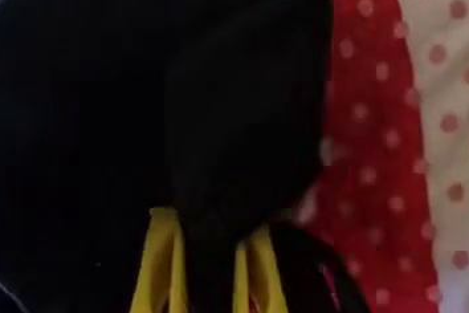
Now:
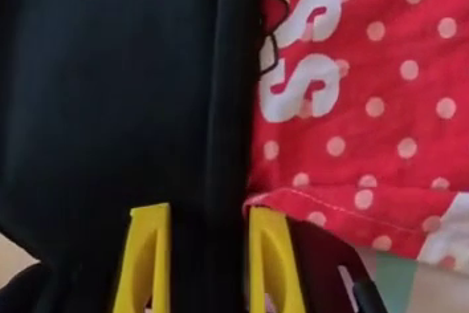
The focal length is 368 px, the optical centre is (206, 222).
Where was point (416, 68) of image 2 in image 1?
[377, 240]
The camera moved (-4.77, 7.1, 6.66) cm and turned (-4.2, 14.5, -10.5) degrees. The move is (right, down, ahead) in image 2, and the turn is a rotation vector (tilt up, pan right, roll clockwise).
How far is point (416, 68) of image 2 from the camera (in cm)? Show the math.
In image 1: (377, 240)
Lens distortion: too large to triangulate
Depth by eye ≈ 13.1 cm
